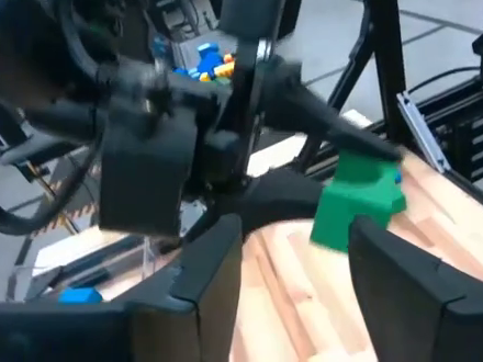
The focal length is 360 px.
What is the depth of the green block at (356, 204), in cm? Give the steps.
True size: about 3.2 cm
Opposite edges: (322, 195), (394, 214)
Apparent size = sqrt((394 - 322)^2 + (214 - 195)^2) = 74 px
Distance = focal length * true size / apparent size = 360 * 3.2 / 74 = 15.6 cm
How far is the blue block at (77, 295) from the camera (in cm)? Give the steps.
True size: about 7.1 cm
Opposite edges: (60, 295), (101, 295)
Apparent size = 101 - 60 = 41 px
Distance = focal length * true size / apparent size = 360 * 7.1 / 41 = 62.3 cm
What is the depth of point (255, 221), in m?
0.19
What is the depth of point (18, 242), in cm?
245.2
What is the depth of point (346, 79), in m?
0.61
